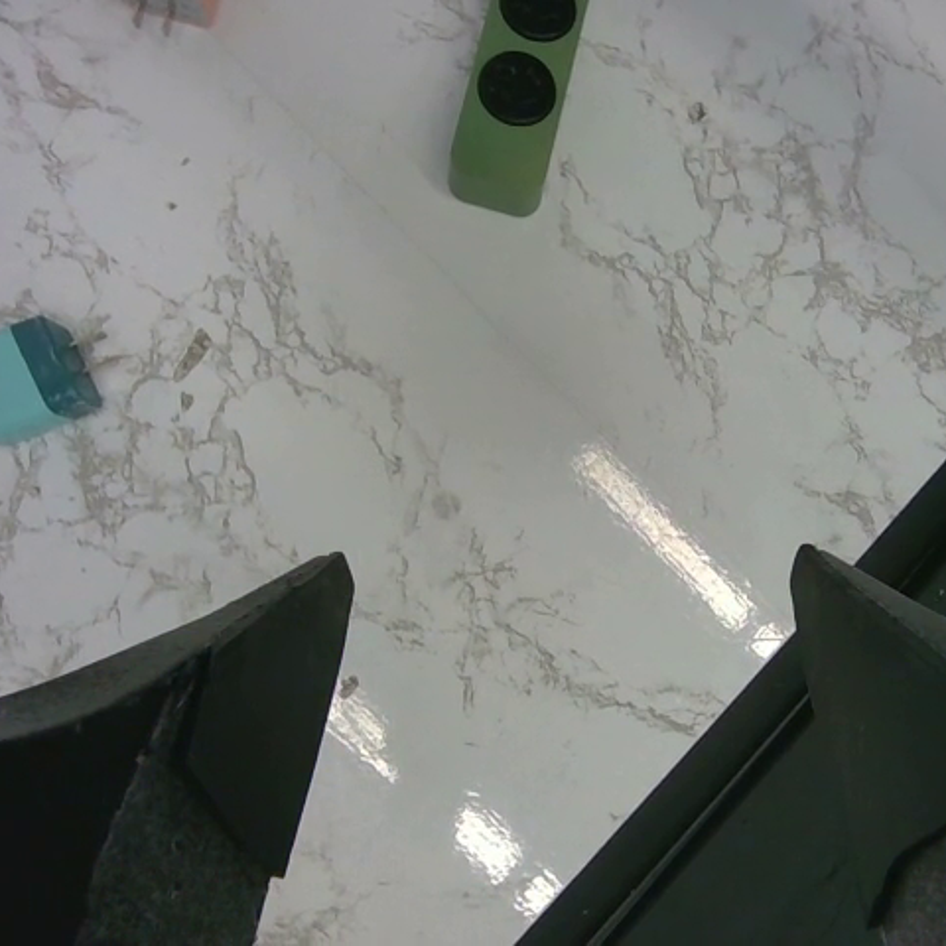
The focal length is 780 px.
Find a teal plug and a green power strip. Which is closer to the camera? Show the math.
Teal plug: pixel (20, 379), depth ≈ 31.4 cm
Green power strip: pixel (529, 44), depth ≈ 36.5 cm
Compare the depths: 31.4 < 36.5
Closer to the camera: teal plug
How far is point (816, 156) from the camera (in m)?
0.420
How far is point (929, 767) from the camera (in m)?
0.091
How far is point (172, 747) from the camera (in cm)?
8.5
